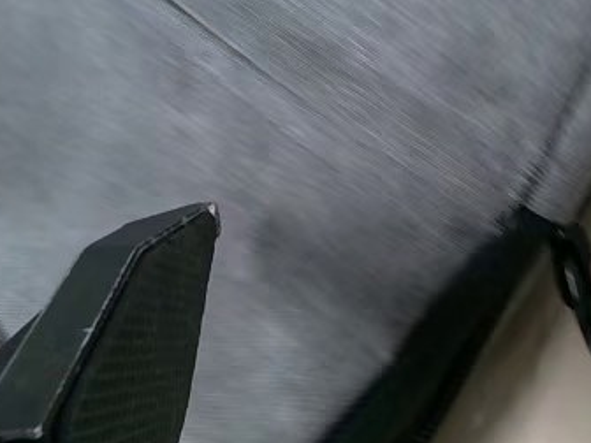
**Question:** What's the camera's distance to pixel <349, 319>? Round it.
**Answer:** about 11 centimeters

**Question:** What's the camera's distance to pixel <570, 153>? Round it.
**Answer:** about 9 centimeters

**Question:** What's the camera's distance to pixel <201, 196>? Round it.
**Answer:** about 12 centimeters

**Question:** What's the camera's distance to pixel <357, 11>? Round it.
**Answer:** about 11 centimeters

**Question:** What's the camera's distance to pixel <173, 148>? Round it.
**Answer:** about 12 centimeters

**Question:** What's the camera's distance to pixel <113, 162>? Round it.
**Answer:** about 13 centimeters

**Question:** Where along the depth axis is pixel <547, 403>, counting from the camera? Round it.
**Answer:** about 12 centimeters

